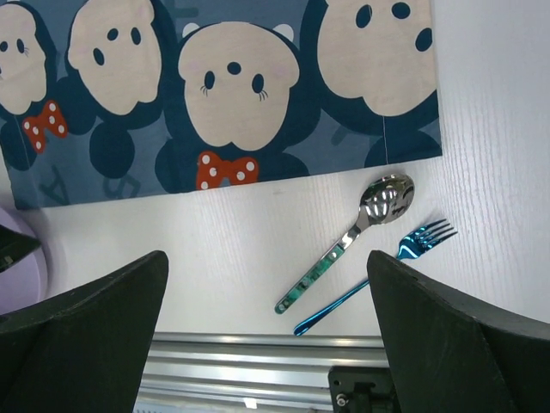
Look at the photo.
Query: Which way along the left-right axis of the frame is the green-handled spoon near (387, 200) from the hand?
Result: right
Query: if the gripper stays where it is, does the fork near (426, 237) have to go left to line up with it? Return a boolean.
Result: true
